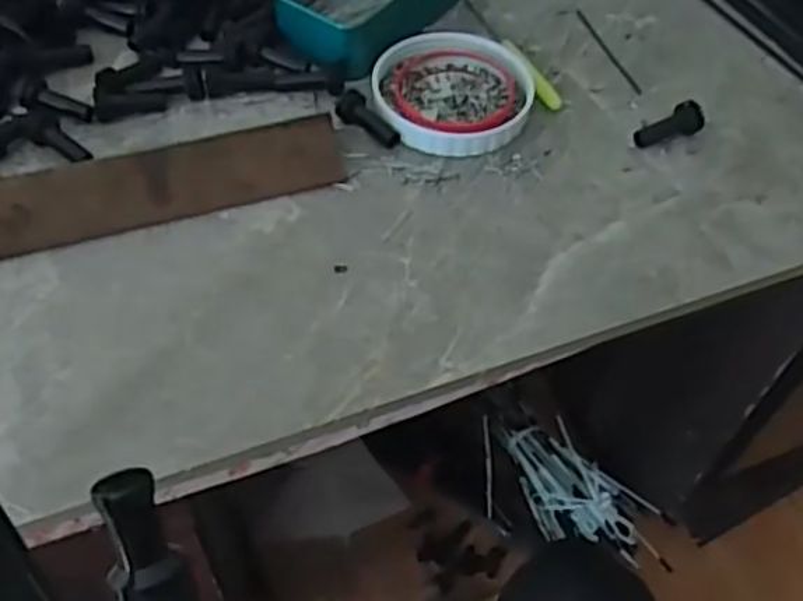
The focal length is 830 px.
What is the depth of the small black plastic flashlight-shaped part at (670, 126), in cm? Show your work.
Edges: (635, 144), (701, 111)
Actual size ≈ 4.1 cm
Size in pixels = √((701 − 635)² + (144 − 111)²) = 74 px
Distance = focal length × actual size ÷ size in pixels = 830 × 4.1 ÷ 74 = 46.0 cm
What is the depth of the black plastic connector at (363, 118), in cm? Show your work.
Edges: (341, 93), (390, 148)
Actual size ≈ 4.0 cm
Size in pixels = √((390 − 341)² + (148 − 93)²) = 74 px
Distance = focal length × actual size ÷ size in pixels = 830 × 4.0 ÷ 74 = 44.9 cm
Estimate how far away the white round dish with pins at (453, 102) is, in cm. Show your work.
Edges: (372, 94), (535, 94)
Actual size ≈ 9.4 cm
Size in pixels = 535 − 372 = 163 px
Distance = focal length × actual size ÷ size in pixels = 830 × 9.4 ÷ 163 = 47.9 cm
